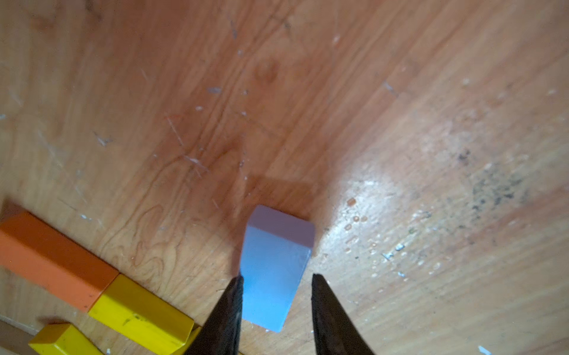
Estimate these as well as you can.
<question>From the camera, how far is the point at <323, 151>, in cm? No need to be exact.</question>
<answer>8 centimetres</answer>
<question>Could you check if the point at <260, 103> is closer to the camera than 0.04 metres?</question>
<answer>nope</answer>
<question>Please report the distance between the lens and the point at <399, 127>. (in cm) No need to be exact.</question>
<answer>7 centimetres</answer>
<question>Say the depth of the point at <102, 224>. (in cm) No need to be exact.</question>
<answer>12 centimetres</answer>
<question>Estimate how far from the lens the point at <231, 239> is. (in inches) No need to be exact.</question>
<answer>4 inches</answer>
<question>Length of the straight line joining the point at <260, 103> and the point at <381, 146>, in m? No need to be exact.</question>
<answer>0.05 metres</answer>
